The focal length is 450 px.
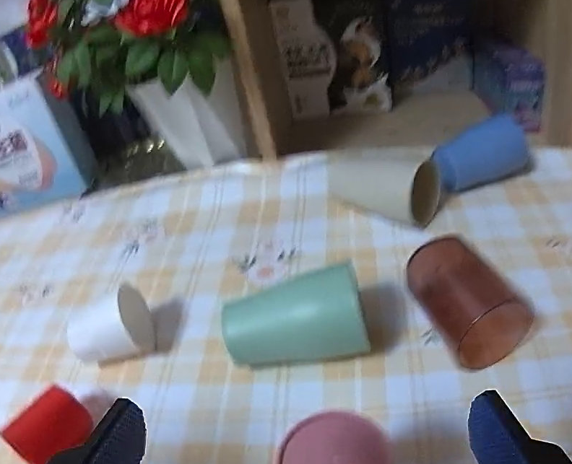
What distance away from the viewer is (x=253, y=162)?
1.964ft

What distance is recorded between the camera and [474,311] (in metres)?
0.278

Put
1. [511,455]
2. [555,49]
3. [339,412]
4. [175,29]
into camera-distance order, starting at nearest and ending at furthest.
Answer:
[511,455]
[339,412]
[175,29]
[555,49]

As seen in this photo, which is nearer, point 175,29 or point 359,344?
point 359,344

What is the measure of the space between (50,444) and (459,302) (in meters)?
0.322

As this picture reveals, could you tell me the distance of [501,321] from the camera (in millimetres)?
283

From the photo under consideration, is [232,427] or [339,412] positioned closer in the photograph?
[339,412]

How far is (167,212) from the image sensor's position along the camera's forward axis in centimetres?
57.1

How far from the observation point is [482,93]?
0.719 meters

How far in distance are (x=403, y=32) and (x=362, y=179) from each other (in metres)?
0.421

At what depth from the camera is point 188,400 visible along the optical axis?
339 millimetres

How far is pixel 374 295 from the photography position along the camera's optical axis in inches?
15.39

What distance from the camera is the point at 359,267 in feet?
1.391

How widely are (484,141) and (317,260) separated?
23.5 centimetres

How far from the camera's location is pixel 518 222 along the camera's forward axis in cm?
43.2

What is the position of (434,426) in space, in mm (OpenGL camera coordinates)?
(105, -135, -280)

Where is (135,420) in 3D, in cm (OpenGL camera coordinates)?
(-4.0, -4.8, -10.3)

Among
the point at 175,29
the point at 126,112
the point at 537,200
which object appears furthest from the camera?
the point at 126,112

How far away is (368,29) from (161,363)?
1.910 feet

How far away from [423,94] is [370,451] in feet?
2.409

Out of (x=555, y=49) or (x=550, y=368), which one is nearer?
(x=550, y=368)

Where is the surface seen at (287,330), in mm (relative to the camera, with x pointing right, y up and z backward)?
(1, -71, -317)

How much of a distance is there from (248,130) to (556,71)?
45.1cm
